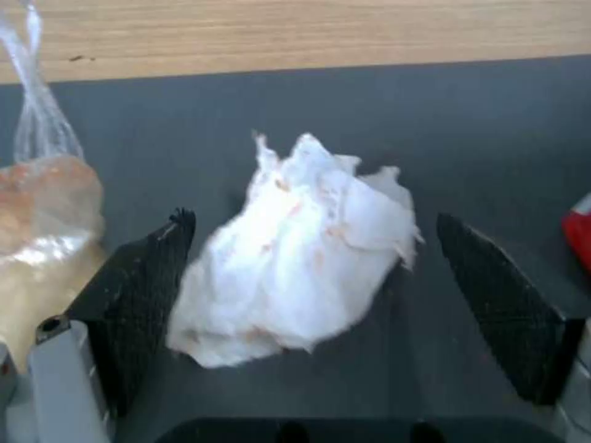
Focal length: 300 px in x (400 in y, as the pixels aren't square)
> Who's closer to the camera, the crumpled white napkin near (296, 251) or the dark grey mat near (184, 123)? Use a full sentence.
Between the crumpled white napkin near (296, 251) and the dark grey mat near (184, 123), the lens is nearest to the crumpled white napkin.
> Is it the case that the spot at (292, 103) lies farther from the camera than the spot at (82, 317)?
yes
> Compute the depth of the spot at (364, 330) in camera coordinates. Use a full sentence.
The photo places the spot at (364, 330) at a depth of 12.9 centimetres.
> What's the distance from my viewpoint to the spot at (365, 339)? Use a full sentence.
Along the camera's viewing axis, the spot at (365, 339) is 12.8 centimetres out.
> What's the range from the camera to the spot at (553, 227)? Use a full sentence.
The camera sees the spot at (553, 227) at a depth of 16.4 centimetres.
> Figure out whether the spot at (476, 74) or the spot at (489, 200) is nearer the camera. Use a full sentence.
In this photo, of the spot at (489, 200) and the spot at (476, 74), the one closer to the camera is the spot at (489, 200).
